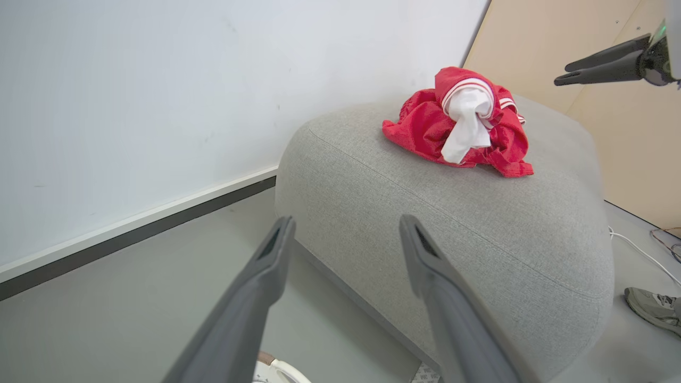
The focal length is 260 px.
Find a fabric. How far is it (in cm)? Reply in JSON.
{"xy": [523, 243], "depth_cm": 31.8}
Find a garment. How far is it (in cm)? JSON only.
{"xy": [424, 126], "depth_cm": 38.1}
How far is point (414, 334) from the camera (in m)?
0.417
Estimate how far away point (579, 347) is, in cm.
29.6
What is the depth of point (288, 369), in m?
0.310
